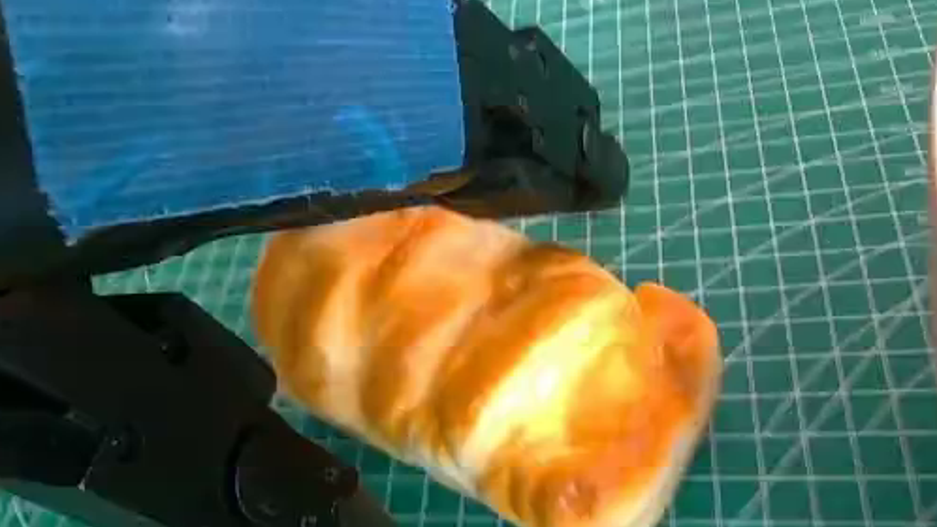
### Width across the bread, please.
That'd be about 0.052 meters.

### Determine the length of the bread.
It measures roughly 0.103 meters.

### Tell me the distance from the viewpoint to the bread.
I'd say 0.141 meters.

